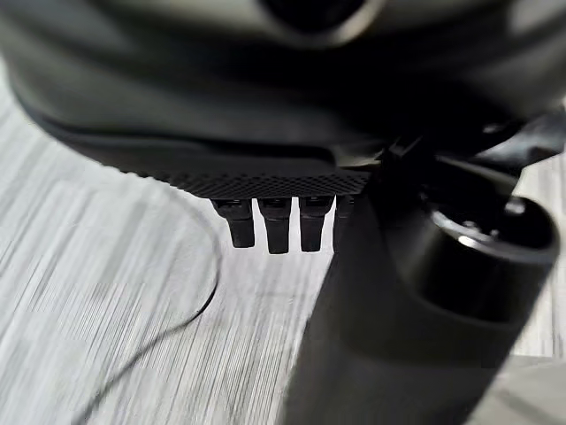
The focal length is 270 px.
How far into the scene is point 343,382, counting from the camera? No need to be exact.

8 cm

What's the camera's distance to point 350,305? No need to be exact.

8 cm

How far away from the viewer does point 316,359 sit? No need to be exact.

10 cm

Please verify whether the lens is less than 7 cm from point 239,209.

no

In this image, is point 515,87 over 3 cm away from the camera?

yes

